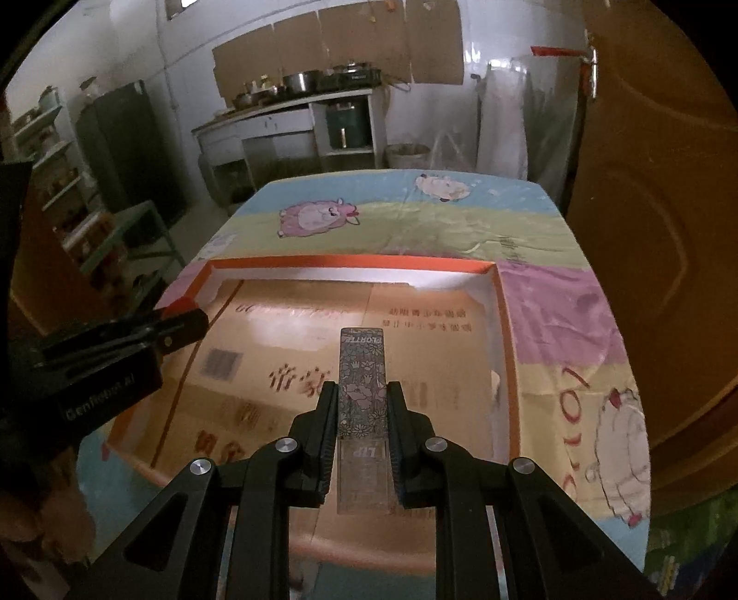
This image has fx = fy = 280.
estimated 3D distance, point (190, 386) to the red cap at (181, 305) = 3.6 inches
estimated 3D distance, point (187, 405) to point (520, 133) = 54.0 inches
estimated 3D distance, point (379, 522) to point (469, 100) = 78.9 inches
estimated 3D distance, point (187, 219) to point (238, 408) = 99.7 inches
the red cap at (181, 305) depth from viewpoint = 6.3 inches
